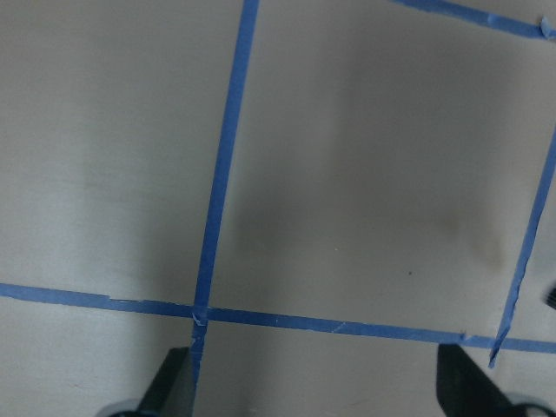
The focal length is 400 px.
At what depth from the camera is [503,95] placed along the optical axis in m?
0.296

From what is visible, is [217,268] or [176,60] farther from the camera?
[217,268]

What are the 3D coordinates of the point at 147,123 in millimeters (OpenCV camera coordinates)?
(-87, -57, 265)

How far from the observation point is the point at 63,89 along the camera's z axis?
25.5cm

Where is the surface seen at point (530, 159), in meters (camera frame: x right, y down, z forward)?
(0.191, -0.039, 0.307)

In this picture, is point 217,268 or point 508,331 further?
point 508,331

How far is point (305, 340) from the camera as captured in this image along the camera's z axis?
0.307 meters

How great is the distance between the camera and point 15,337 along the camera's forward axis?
0.906 ft

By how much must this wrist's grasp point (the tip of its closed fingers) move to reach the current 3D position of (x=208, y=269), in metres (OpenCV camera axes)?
(-0.063, -0.015, 0.127)

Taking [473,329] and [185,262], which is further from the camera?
[473,329]

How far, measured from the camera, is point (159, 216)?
10.87 inches

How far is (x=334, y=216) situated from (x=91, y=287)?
177 millimetres

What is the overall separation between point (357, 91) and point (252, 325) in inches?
7.27

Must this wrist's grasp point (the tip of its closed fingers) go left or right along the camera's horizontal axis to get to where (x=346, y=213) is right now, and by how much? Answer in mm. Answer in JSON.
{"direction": "right", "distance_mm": 36}

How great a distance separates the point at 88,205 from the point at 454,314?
28.5 centimetres

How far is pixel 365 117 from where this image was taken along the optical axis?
11.19 inches

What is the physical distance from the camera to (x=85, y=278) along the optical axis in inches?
10.87

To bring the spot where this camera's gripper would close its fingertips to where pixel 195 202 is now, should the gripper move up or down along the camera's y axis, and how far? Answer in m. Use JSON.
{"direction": "up", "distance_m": 0.062}

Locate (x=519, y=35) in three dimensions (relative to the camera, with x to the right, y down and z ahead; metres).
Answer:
(0.172, -0.126, 0.289)

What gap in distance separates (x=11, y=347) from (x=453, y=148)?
1.126ft

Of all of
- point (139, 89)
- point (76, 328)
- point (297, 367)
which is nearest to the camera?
point (139, 89)

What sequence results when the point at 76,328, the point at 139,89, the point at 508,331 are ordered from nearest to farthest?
the point at 139,89 → the point at 76,328 → the point at 508,331

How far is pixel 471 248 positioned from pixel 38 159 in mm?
315

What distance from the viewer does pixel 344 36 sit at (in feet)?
0.895

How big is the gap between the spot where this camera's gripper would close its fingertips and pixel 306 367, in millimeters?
164

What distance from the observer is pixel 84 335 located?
28.3 centimetres

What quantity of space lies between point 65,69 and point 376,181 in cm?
22.0
